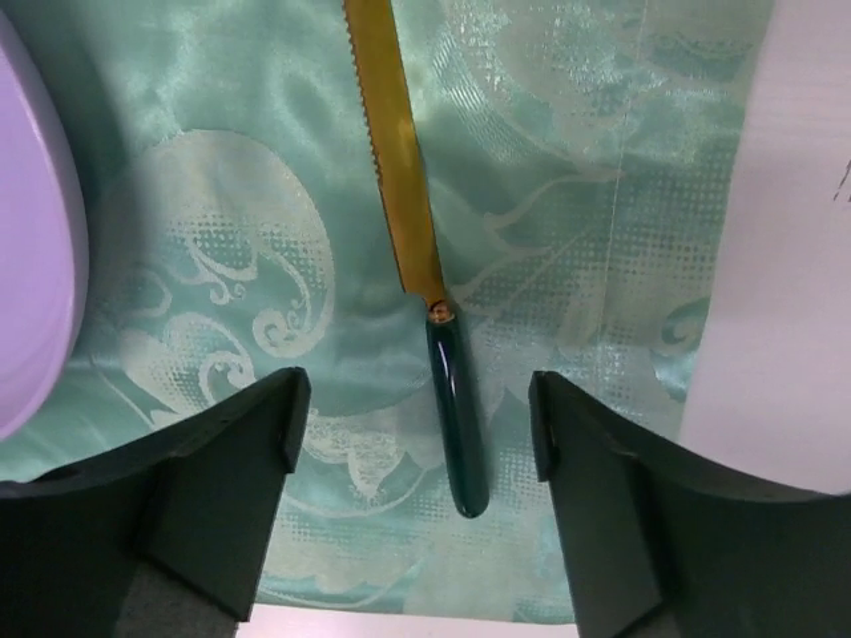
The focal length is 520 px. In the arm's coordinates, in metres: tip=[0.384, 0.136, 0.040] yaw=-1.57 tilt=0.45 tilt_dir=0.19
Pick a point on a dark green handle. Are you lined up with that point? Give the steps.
Dark green handle: at (456, 412)
Where the gripper would land: (424, 353)
Error right in the image ~ 0.010 m
Error up in the image ~ -0.021 m
Image right, in the arm's axes = (cos(yaw), sin(yaw)) = (cos(-1.57), sin(-1.57)) = (0.001, -1.000)
Image up, in the arm's axes = (-sin(yaw), cos(yaw)) = (1.000, 0.001)
Move = error right * image right + error up * image up = 0.010 * (0.001, -1.000) + (-0.021) * (1.000, 0.001) = (-0.021, -0.010) m
Goal = tip + move = (0.384, 0.136) + (-0.021, -0.010) = (0.363, 0.126) m
Length of the move = sqrt((-0.021)**2 + (-0.010)**2) = 0.023 m
Lined up (within 0.02 m)? 0.023 >= 0.02, so no
